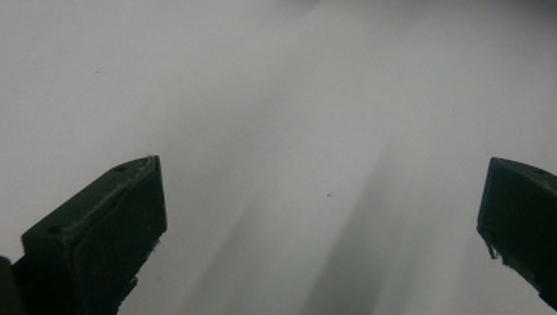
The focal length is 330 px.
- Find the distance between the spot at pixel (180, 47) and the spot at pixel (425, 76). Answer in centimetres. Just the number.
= 13.2
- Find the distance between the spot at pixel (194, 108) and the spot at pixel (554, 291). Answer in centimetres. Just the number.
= 14.3
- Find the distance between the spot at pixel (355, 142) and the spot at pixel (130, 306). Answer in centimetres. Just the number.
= 11.2
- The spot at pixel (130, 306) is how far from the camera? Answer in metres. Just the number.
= 0.120
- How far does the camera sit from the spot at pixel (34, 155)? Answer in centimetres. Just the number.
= 14.3
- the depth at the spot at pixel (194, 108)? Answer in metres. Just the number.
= 0.158
